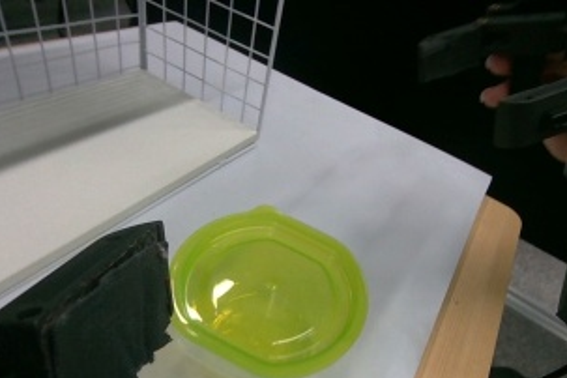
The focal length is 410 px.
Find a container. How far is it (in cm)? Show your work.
Location: (268, 296)
Endpoints: (181, 251), (356, 338)
Span in the image = √((356 - 181)² + (338 - 251)²) = 195 px
Real span ≈ 10.1 cm
Depth = focal length × real span / span in the image = 410 × 10.1 / 195 = 21.2 cm
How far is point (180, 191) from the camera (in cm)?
33.4
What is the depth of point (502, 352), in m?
1.185
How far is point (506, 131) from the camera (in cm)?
17.8
